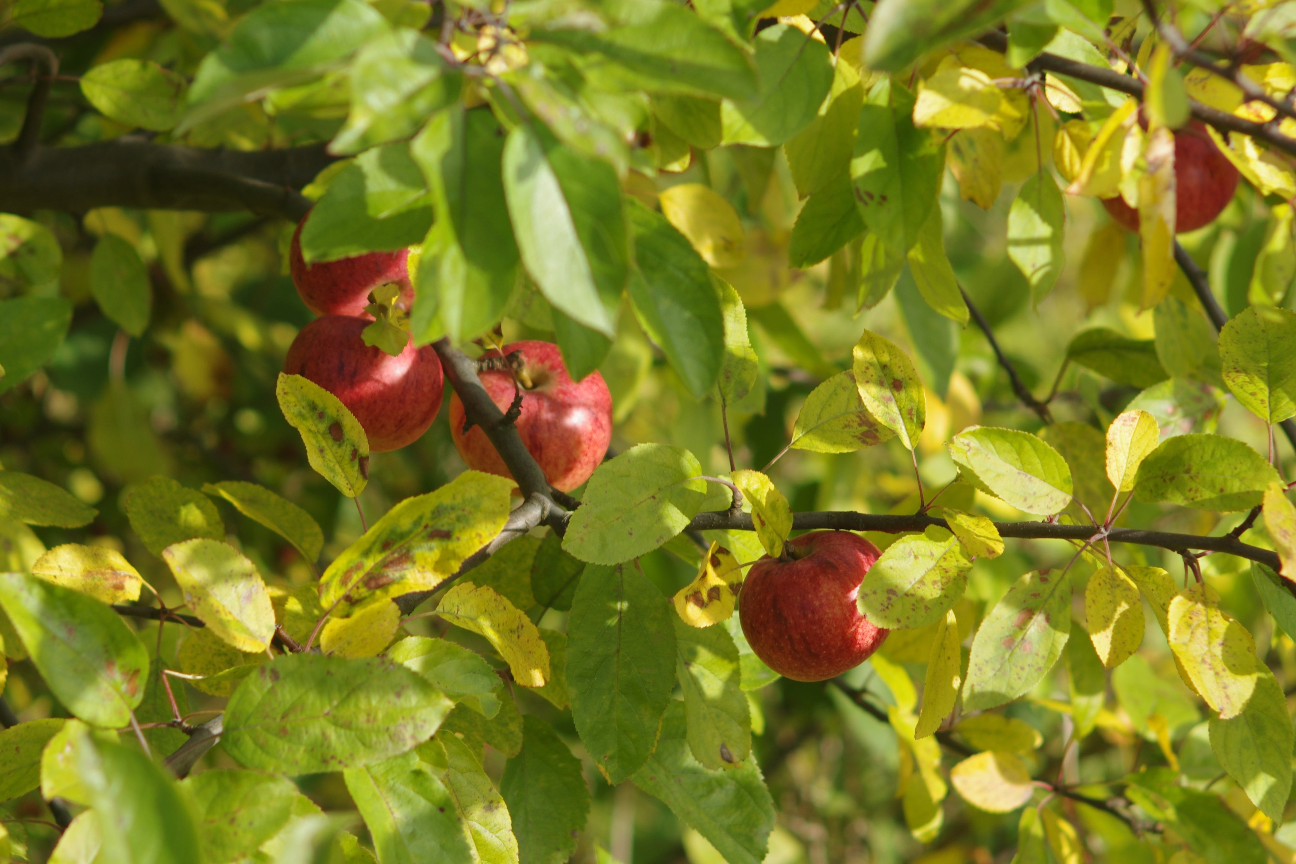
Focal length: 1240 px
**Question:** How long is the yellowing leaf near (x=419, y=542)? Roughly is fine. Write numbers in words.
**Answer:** Nine centimetres

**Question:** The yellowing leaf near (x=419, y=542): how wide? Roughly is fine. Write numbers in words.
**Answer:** Four centimetres

